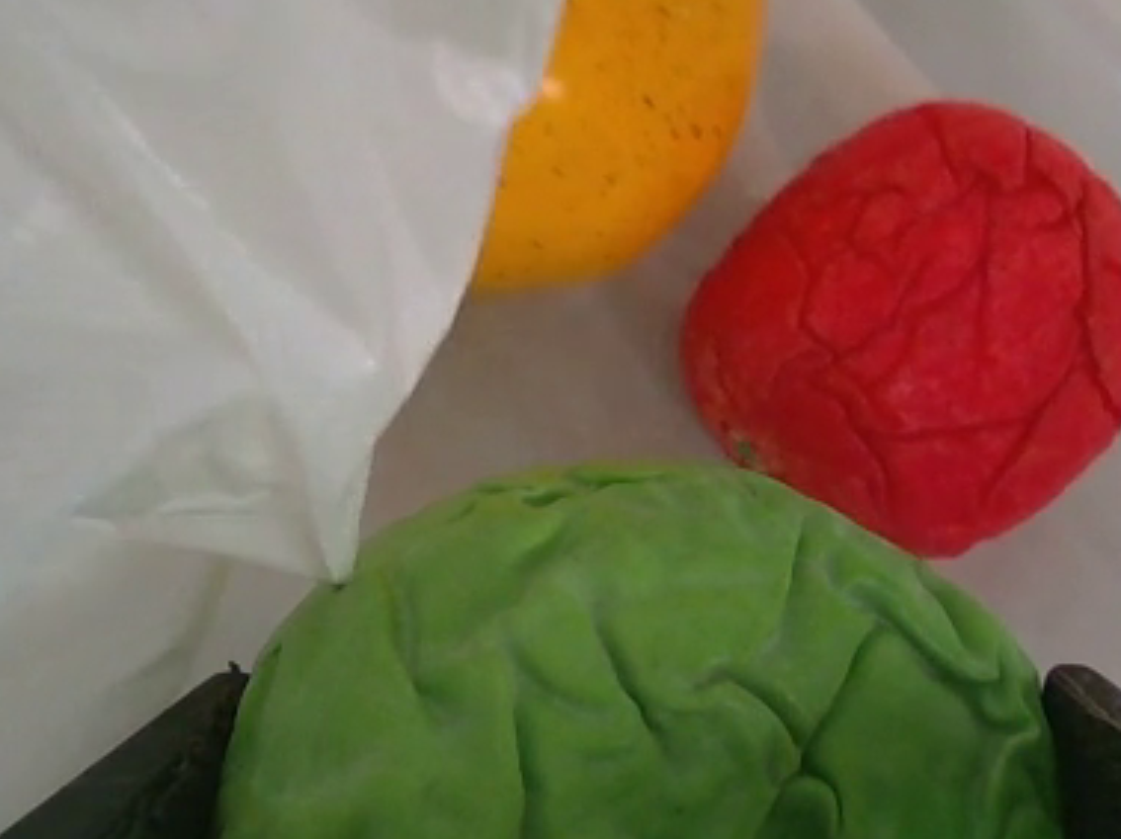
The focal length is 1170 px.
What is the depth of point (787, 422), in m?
0.144
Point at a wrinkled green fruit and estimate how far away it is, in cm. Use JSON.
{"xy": [639, 715], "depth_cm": 7.0}
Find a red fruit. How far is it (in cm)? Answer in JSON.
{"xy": [929, 324], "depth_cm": 13.9}
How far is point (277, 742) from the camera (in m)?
0.075
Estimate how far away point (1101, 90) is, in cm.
24.7
